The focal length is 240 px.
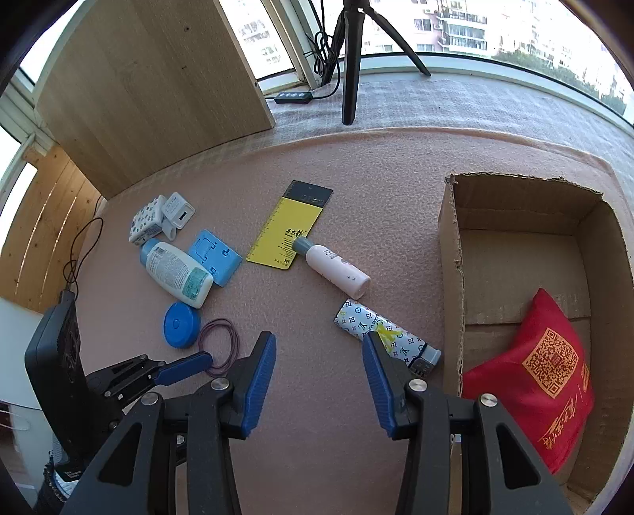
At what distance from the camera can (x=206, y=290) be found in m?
0.220

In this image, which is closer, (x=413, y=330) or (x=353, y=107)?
(x=413, y=330)

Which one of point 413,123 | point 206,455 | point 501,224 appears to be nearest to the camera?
point 206,455

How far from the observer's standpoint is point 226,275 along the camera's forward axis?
22.9cm

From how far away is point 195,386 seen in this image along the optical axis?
20.6 cm

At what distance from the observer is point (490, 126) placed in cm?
20.5

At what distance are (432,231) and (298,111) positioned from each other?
26.4cm

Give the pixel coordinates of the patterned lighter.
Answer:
(386, 337)

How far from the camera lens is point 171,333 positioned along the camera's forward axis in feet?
0.716

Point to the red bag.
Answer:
(543,376)

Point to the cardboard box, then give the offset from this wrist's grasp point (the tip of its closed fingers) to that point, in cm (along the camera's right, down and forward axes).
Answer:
(452, 246), offset (7.5, -5.3, -0.5)

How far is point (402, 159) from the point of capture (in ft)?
0.723

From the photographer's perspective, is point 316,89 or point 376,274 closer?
point 376,274

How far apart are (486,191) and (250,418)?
18.5cm

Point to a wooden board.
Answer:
[151,87]

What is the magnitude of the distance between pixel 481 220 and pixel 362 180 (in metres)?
0.119

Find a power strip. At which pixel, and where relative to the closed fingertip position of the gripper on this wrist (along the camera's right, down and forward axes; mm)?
[293, 97], offset (-40, -318, 183)

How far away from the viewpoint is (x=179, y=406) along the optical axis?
0.064 m

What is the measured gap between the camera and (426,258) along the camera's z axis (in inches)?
7.18

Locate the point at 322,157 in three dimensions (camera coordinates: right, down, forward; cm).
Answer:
(0.5, -13.1, 25.1)

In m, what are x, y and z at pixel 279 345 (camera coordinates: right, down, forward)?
(-0.032, 0.057, 0.195)

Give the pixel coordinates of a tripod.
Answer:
(351,60)

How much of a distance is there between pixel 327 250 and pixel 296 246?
0.095 ft
